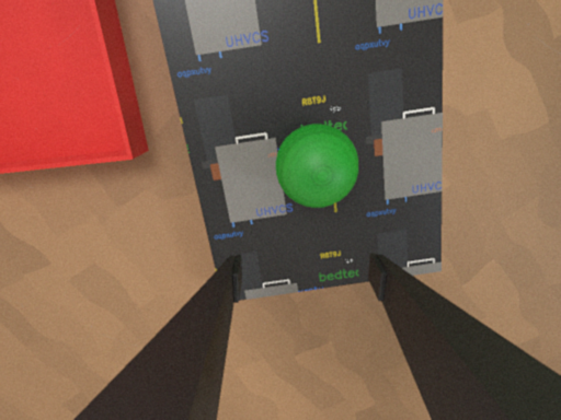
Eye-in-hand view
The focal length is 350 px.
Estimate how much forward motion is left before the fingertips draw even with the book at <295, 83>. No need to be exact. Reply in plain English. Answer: The along-axis distance from the fingertips to the book at <295, 83> works out to 6 cm.
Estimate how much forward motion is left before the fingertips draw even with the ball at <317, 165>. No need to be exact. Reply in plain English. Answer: The along-axis distance from the fingertips to the ball at <317, 165> works out to 2 cm.
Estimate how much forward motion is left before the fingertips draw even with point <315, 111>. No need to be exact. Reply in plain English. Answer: The along-axis distance from the fingertips to point <315, 111> works out to 6 cm.
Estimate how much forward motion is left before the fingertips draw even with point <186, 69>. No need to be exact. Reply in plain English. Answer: The along-axis distance from the fingertips to point <186, 69> works out to 6 cm.
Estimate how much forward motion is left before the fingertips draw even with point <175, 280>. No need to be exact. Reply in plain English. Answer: The along-axis distance from the fingertips to point <175, 280> works out to 8 cm.
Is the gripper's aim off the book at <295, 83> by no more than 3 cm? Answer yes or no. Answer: No.
